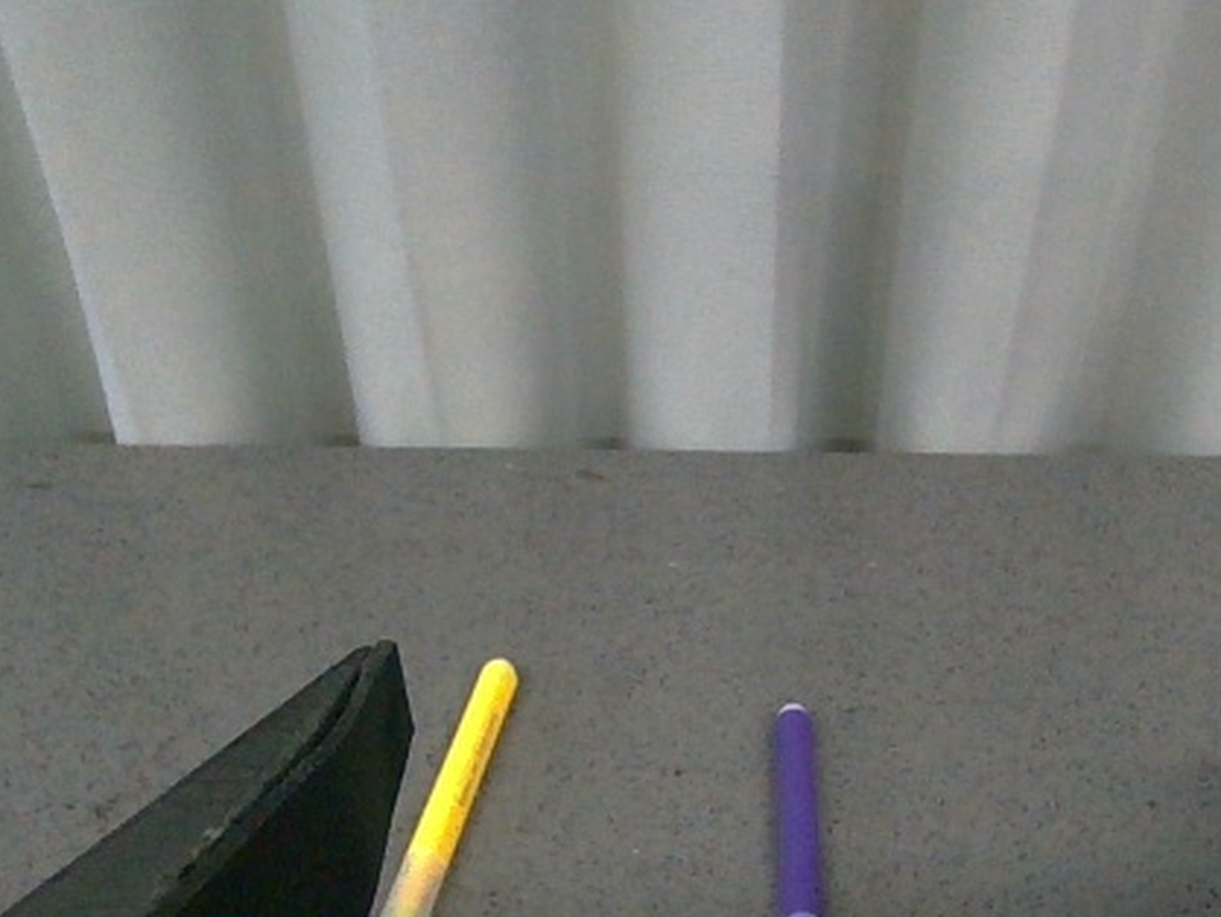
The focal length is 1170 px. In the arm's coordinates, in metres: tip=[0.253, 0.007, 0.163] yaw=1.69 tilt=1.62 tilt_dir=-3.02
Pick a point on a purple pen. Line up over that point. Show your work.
Purple pen: at (798, 804)
Spot straight below the gripper: below the image
Offset right in the image: about 0.012 m
Offset up in the image: about 0.234 m
Image right, in the arm's axes = (cos(yaw), sin(yaw)) = (cos(1.69), sin(1.69)) = (-0.119, 0.993)
Image up, in the arm's axes = (-sin(yaw), cos(yaw)) = (-0.993, -0.119)
Move = offset right * image right + offset up * image up = 0.012 * (-0.119, 0.993) + 0.234 * (-0.993, -0.119) = (-0.234, -0.016) m
Goal = tip + move = (0.253, 0.007) + (-0.234, -0.016) = (0.019, -0.009) m
Distance to move = sqrt((-0.234)^2 + (-0.016)^2) = 0.235 m
Lined up before moving (within 0.02 m)? 0.235 >= 0.02, so no
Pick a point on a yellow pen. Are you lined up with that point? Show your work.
Yellow pen: at (448, 810)
Spot straight below the gripper: below the image
Offset right in the image: about -0.112 m
Offset up in the image: about 0.226 m
Image right, in the arm's axes = (cos(yaw), sin(yaw)) = (cos(1.69), sin(1.69)) = (-0.119, 0.993)
Image up, in the arm's axes = (-sin(yaw), cos(yaw)) = (-0.993, -0.119)
Move = offset right * image right + offset up * image up = -0.112 * (-0.119, 0.993) + 0.226 * (-0.993, -0.119) = (-0.211, -0.138) m
Goal = tip + move = (0.253, 0.007) + (-0.211, -0.138) = (0.042, -0.131) m
Distance to move = sqrt((-0.211)^2 + (-0.138)^2) = 0.252 m
Lined up (within 0.02 m)? 0.252 >= 0.02, so no
